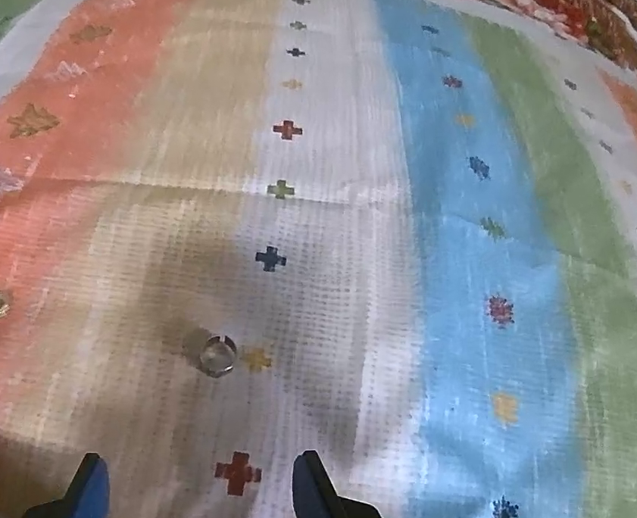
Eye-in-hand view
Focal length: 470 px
### Tell me the distance between the camera and the spot at pixel column 124, row 111. Answer in cm.
About 30.9 cm.

### What distance is the spot at pixel column 20, row 216 from the camera at (cm)?
About 24.2 cm.

### Roughly how much farther back than the spot at pixel column 553, row 364 is the spot at pixel column 247, row 103 (cm)?
About 7.9 cm.

### how much farther is the spot at pixel column 44, row 1 compared to the spot at pixel column 267, row 369
Answer in cm.
About 20.1 cm.

### The spot at pixel column 20, row 351 — depth (cm)?
About 19.5 cm.

### Estimate the real-world distance between the spot at pixel column 20, row 216 and the spot at pixel column 44, row 1. Answer in cm.
About 35.3 cm.

